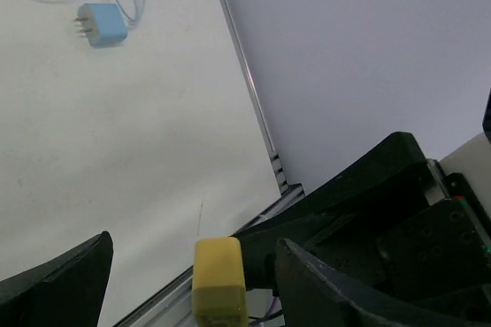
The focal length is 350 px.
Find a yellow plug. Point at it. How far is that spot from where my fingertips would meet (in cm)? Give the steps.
Where the fingertips would meet: pixel (192, 244), depth ≈ 14.9 cm
Yellow plug: pixel (218, 279), depth ≈ 17.5 cm
Ahead = object depth - fingertip depth = 17.5 - 14.9 = 2.6 cm
Right of the fingertips ≈ 1.2 cm
Down from the fingertips ≈ 2.1 cm
Straight-line distance = √(ahead² + right² + down²) = √(2.6² + 1.2² + 2.1²) = 3.6 cm
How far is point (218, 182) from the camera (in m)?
0.557
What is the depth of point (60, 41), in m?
0.383
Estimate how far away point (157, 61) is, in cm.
49.2
